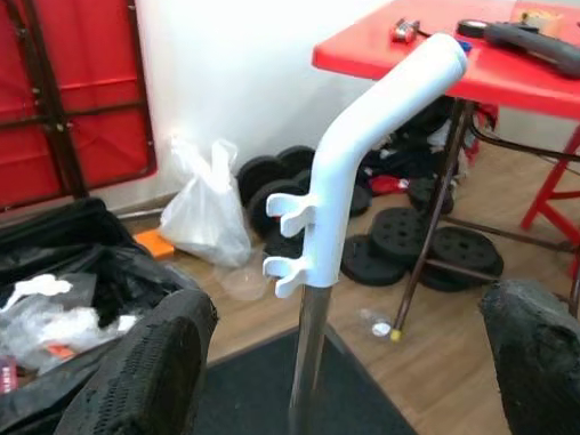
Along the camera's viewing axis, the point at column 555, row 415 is 7.0 cm out.
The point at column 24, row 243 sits 99.3 cm from the camera.
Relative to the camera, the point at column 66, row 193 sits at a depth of 127.1 cm.
